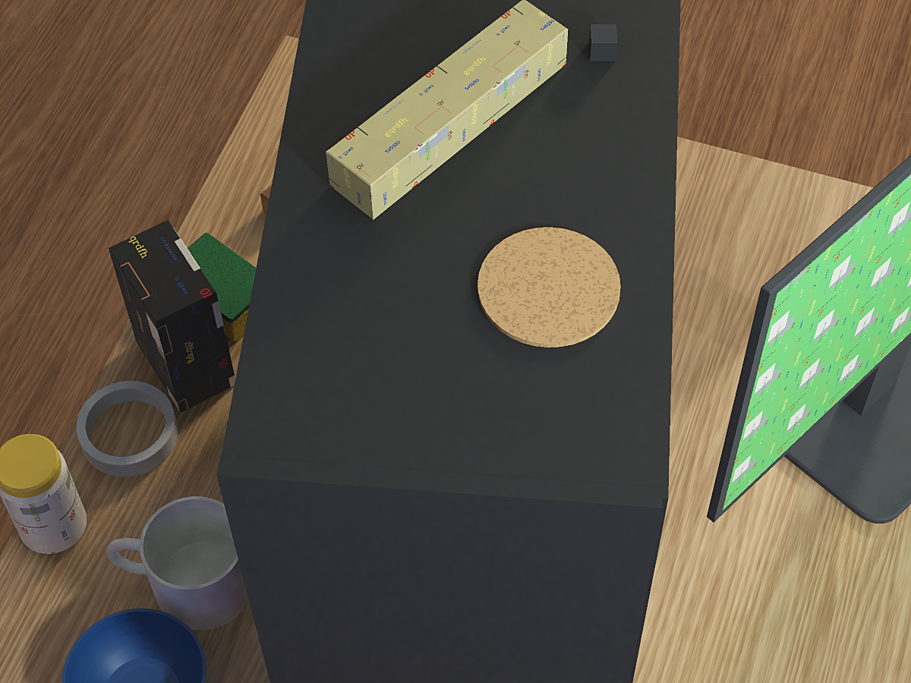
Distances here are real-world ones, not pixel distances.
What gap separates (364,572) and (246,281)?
62.5cm

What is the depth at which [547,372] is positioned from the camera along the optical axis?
1.10m

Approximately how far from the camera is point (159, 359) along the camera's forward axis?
5.414 ft

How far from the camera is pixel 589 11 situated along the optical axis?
4.173 feet

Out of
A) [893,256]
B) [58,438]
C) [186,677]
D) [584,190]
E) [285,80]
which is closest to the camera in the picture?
[584,190]

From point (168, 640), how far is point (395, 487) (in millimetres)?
560

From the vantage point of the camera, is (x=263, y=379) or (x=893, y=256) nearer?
(x=263, y=379)

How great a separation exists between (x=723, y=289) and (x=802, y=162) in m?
1.26

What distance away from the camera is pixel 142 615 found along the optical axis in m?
1.53

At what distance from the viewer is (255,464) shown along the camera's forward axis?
106.7 centimetres

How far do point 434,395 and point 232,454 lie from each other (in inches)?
5.15

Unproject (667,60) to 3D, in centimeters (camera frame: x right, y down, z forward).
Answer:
(15.2, -20.1, 124.5)

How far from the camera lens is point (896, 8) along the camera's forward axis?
3.15 m

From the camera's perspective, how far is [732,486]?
1.44 m

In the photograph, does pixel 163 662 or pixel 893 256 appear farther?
pixel 163 662

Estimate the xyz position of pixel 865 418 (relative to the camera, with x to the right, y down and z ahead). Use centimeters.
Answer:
(39.3, 7.4, 167.0)

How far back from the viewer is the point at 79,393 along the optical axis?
8.924ft
